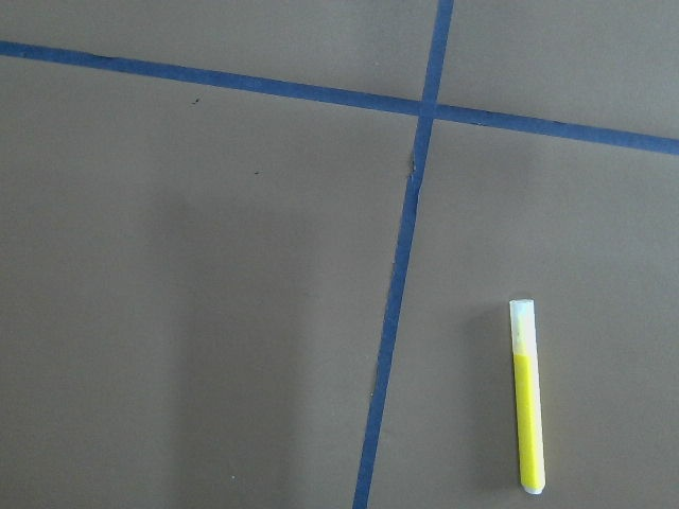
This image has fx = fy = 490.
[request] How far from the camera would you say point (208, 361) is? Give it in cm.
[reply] 34.9 centimetres or so.
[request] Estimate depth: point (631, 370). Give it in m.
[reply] 0.336 metres from the camera.
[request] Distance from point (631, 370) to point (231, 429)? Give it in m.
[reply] Somewhere around 0.282 metres.
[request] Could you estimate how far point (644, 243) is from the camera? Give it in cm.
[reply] It's roughly 33.2 centimetres from the lens.
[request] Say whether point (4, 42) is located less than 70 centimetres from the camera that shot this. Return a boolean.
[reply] true
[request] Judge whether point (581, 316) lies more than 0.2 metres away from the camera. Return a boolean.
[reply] true
